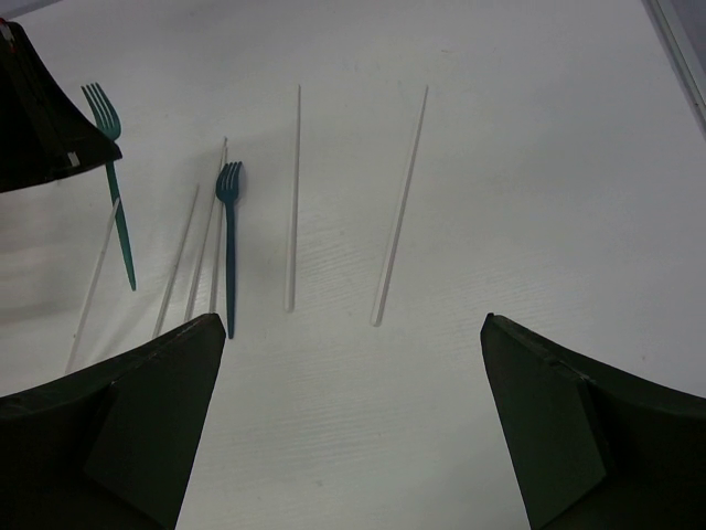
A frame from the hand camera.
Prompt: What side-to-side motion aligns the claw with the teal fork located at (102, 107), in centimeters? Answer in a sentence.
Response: With respect to the gripper tips, the lateral displacement of the teal fork located at (102, 107) is 22.2 cm to the left.

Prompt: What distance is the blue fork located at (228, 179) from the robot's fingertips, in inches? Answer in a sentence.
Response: The Euclidean distance from the gripper fingertips to the blue fork located at (228, 179) is 12.4 in.

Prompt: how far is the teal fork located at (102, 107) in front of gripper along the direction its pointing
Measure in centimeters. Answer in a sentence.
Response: The forward offset of the teal fork located at (102, 107) from the gripper's fingertips along the approach axis is 27.2 cm.

